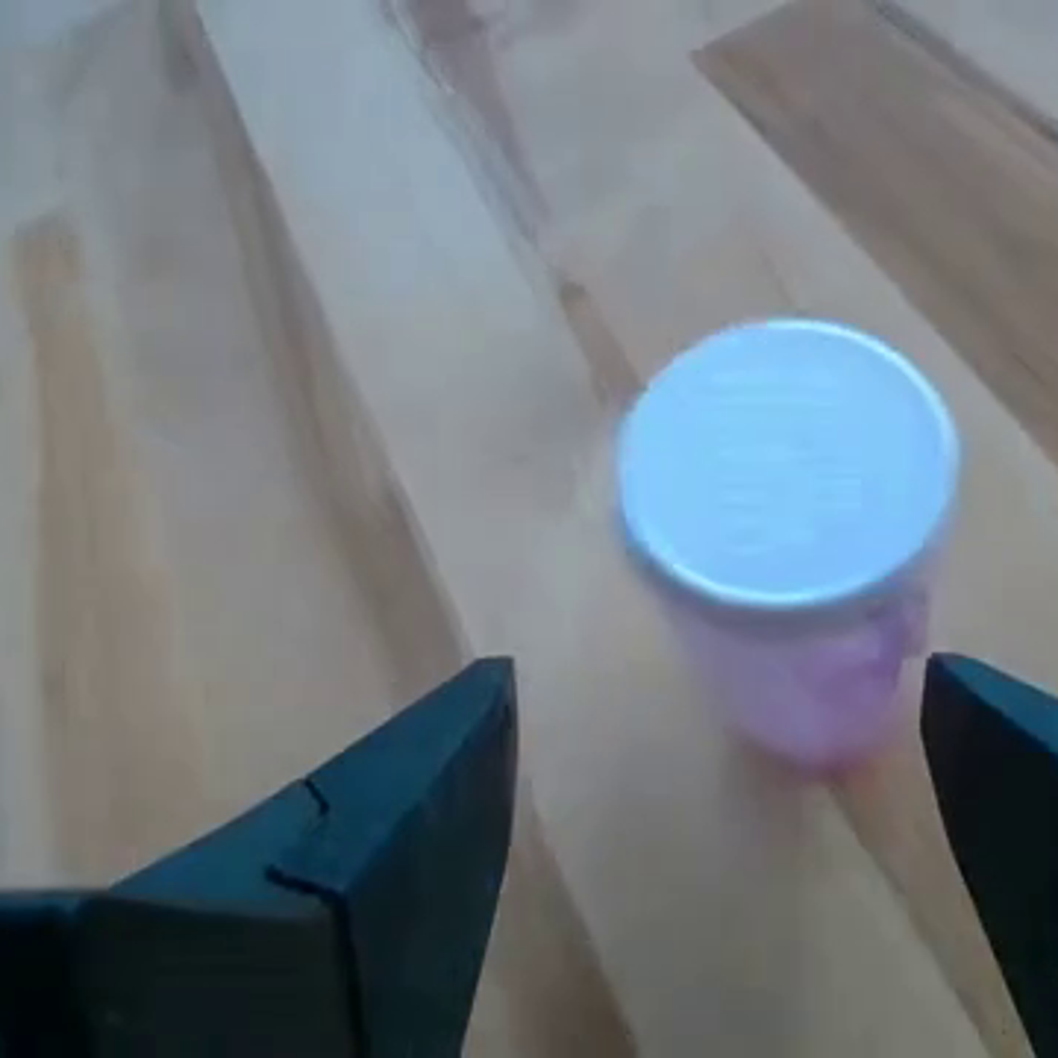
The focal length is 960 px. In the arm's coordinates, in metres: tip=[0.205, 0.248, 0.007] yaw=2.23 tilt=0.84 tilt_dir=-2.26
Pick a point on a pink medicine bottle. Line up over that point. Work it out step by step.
Pink medicine bottle: at (789, 530)
Spot straight below the gripper: (737, 693)
Error right in the image ≈ 0.010 m
Error up in the image ≈ 0.000 m
Image right, in the arm's axes = (cos(yaw), sin(yaw)) = (cos(2.23), sin(2.23)) = (-0.612, 0.790)
Image up, in the arm's axes = (-sin(yaw), cos(yaw)) = (-0.790, -0.612)
Move = error right * image right + error up * image up = 0.010 * (-0.612, 0.790) + 0.000 * (-0.790, -0.612) = (-0.006, 0.008) m
New position = tip + move = (0.205, 0.248) + (-0.006, 0.008) = (0.199, 0.256) m
Length of the move = sqrt((-0.006)^2 + 0.008^2) = 0.010 m
Already lined up (within 0.02 m)? 0.010 < 0.02, so yes
